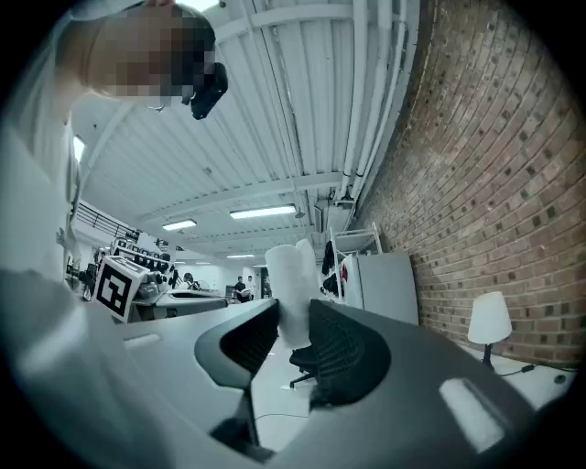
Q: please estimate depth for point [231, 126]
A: About 1.34 m.
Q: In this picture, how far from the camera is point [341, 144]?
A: About 1.60 m.
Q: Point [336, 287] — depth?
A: About 1.55 m.
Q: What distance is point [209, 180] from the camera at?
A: About 2.10 m.
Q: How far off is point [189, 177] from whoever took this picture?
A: About 1.95 m.
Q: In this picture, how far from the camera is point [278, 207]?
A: About 2.26 m.
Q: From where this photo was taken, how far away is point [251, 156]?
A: About 1.77 m.
